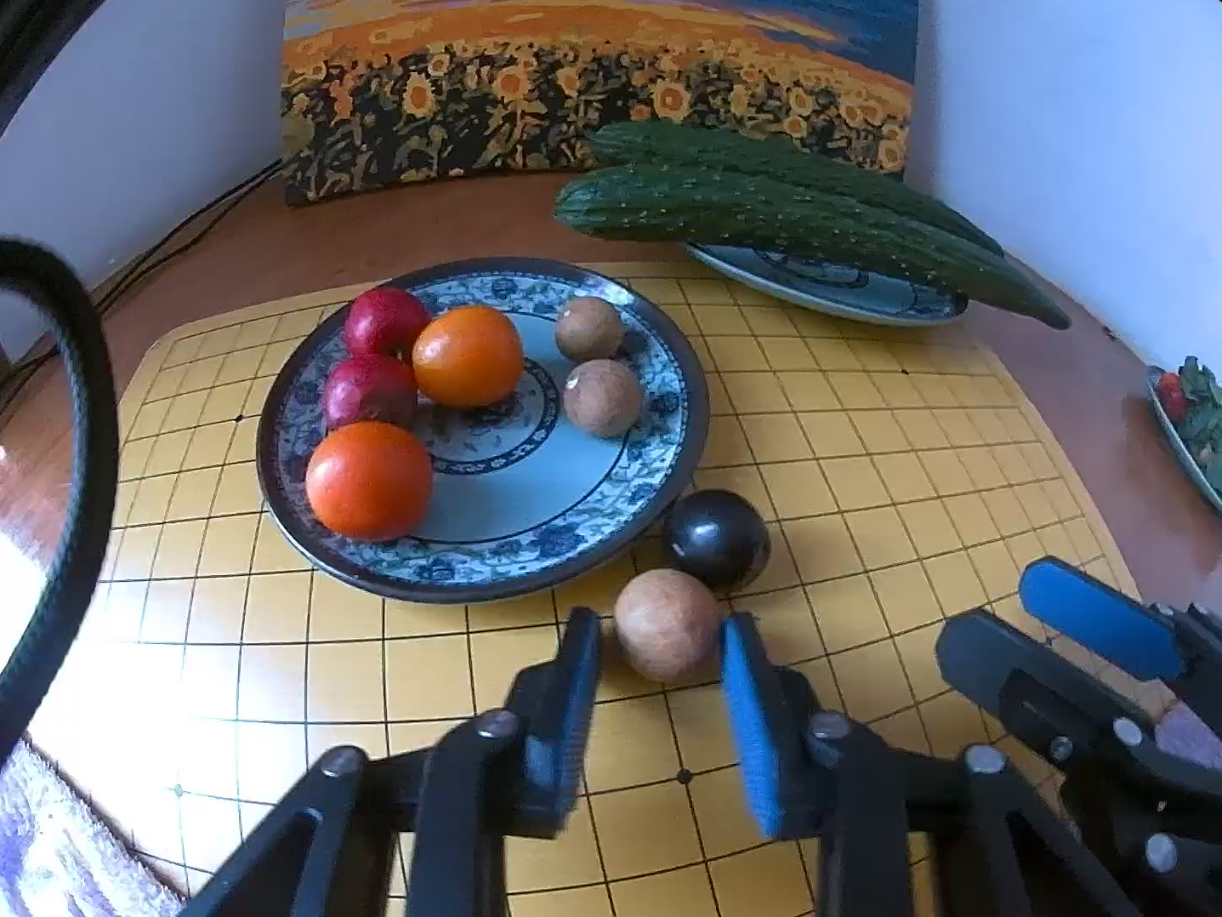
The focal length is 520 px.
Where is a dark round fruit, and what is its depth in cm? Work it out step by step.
Pixel: (717, 538)
Opposite edges: (671, 509), (763, 566)
Apparent size = sqrt((763 - 671)^2 + (566 - 509)^2) = 108 px
Real size: about 2.8 cm
Distance = focal length * real size / apparent size = 520 * 2.8 / 108 = 13.5 cm
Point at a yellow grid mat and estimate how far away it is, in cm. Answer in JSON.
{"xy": [889, 454], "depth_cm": 18.4}
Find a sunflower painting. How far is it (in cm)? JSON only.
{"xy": [593, 54], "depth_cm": 25.8}
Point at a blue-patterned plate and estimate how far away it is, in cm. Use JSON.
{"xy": [656, 420], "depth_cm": 16.6}
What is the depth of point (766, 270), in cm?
23.6
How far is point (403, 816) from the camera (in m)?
0.063
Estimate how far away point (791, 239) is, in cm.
19.5
